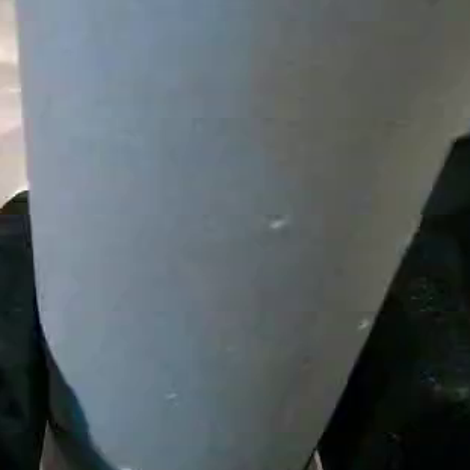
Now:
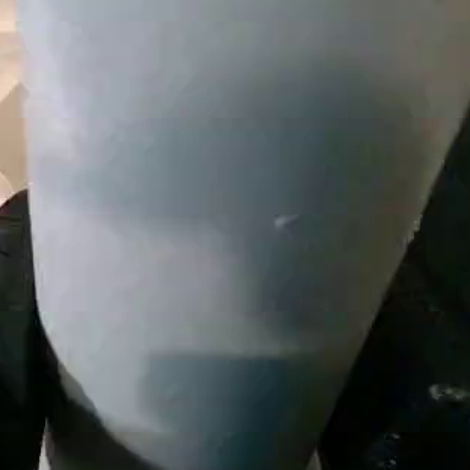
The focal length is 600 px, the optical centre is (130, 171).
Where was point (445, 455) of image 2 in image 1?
on the gripper
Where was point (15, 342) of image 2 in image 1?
on the gripper
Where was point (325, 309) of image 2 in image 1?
on the gripper
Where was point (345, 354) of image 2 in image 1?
on the gripper
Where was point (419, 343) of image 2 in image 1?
on the gripper
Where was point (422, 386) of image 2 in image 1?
on the gripper
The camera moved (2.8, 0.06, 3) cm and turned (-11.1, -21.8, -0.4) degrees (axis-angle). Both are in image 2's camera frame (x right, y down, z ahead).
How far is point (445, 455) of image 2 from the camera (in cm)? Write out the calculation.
Same point in image 1: it moves with the camera, so can't triangulate
Depth by eye ≈ 6.1 cm
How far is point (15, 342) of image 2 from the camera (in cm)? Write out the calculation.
Same point in image 1: it moves with the camera, so can't triangulate
Depth by eye ≈ 6.9 cm
